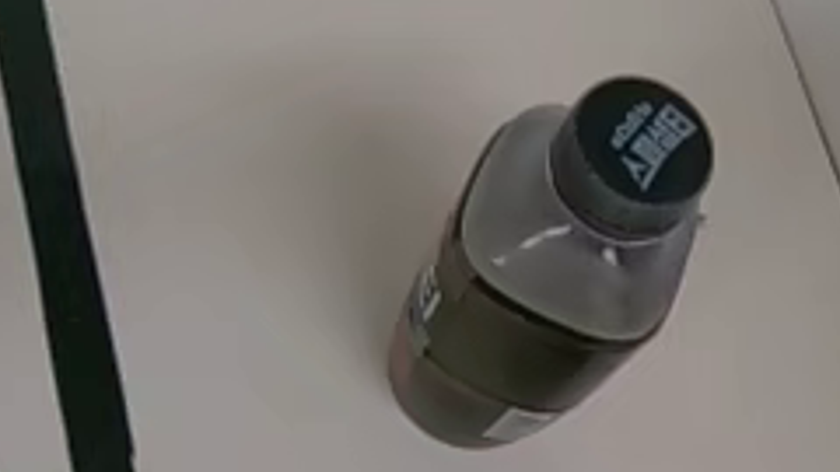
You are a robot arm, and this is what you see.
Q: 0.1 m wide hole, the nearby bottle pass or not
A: Yes.
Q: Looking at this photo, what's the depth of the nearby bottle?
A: 0.391 m.
